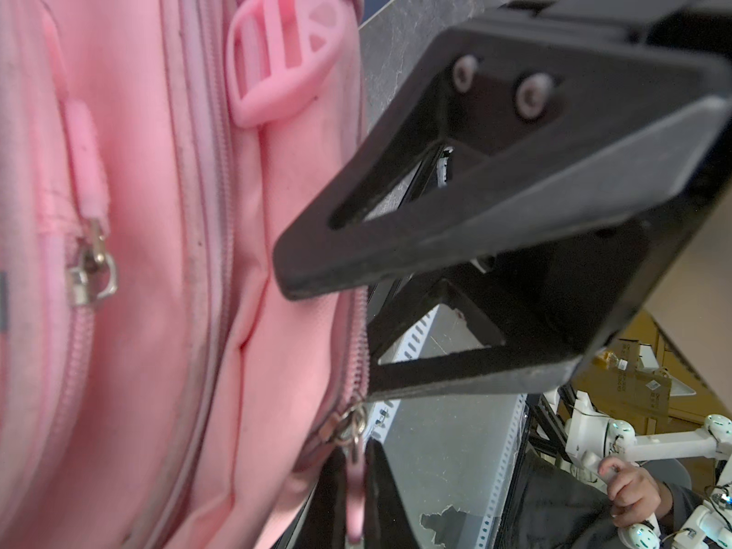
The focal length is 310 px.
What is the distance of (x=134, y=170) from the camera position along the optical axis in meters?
0.07

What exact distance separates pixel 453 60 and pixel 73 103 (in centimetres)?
8.3

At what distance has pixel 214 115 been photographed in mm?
73

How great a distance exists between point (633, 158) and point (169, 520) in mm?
121

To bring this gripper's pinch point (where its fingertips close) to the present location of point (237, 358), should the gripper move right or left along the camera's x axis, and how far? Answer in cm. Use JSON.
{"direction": "left", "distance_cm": 3.0}

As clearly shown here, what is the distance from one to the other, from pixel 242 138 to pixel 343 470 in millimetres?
84

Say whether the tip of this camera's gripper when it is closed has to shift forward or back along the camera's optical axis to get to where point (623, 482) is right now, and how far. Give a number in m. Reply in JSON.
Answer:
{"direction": "forward", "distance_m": 0.470}

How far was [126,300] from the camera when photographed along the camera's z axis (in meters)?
0.07

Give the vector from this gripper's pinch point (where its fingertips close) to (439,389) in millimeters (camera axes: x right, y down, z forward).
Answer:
(28, -17, 8)

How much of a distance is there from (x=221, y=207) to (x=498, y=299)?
3.94 inches

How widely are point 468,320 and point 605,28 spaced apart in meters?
0.09

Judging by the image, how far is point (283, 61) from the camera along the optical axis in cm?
7.4

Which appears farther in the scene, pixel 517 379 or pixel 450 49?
pixel 517 379

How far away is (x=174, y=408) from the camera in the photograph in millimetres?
71

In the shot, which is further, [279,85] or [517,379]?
[517,379]

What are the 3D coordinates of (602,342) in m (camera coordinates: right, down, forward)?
(0.074, 0.020, 0.098)

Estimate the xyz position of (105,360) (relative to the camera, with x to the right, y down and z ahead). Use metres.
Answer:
(-0.057, 0.018, 0.066)

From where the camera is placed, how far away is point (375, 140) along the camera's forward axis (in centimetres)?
7.6

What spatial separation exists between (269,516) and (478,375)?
71 millimetres

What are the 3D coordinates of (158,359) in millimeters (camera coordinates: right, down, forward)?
(-48, 19, 70)

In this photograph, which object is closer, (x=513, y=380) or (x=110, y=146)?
(x=110, y=146)

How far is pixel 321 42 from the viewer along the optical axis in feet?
0.25

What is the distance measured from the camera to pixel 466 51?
0.08 meters

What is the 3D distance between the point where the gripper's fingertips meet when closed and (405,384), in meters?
0.03

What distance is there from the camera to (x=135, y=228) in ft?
0.21
